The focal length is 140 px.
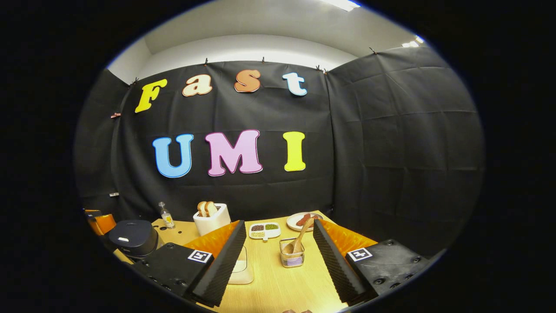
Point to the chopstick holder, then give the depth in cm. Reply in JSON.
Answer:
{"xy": [292, 258], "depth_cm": 33.1}

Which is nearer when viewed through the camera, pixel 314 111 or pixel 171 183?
pixel 171 183

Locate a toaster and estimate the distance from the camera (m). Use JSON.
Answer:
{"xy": [211, 219], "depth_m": 0.499}

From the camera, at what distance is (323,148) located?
43.01 inches

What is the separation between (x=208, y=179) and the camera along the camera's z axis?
0.813 metres

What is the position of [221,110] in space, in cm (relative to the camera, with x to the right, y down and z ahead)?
(-39.5, -39.1, 84.7)

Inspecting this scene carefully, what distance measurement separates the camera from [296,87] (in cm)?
102.1

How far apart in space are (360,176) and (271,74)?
1.183m

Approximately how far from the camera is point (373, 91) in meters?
0.727

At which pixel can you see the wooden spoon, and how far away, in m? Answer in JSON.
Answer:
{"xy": [297, 241], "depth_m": 0.384}

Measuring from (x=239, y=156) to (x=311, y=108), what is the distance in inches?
28.66

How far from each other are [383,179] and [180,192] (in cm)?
138.6

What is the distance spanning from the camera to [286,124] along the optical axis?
1.000 meters

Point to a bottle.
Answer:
(164,214)

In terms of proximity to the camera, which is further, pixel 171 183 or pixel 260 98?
pixel 260 98

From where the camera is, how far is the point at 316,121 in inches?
42.62

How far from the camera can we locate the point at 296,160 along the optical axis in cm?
100.6

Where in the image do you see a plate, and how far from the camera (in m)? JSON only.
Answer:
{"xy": [299, 221], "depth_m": 0.693}

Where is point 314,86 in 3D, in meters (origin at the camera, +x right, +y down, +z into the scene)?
(0.335, -0.781, 1.096)

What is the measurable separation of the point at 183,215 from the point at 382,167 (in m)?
1.435

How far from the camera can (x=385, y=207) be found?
694 mm

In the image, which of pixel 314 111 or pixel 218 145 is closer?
pixel 218 145

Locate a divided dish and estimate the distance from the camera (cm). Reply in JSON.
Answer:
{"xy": [265, 230], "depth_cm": 62.9}
